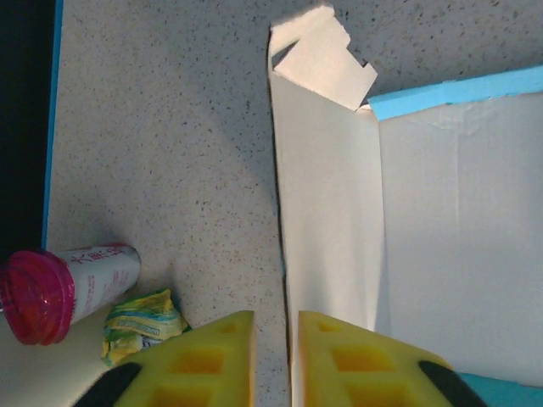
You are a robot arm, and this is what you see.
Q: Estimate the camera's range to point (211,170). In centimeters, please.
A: 31.7 cm
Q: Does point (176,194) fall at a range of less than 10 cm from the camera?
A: No
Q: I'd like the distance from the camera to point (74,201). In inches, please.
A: 17.1 in
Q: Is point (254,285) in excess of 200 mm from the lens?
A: Yes
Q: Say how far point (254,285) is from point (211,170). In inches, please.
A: 4.6 in
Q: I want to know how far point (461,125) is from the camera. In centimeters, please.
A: 21.4 cm
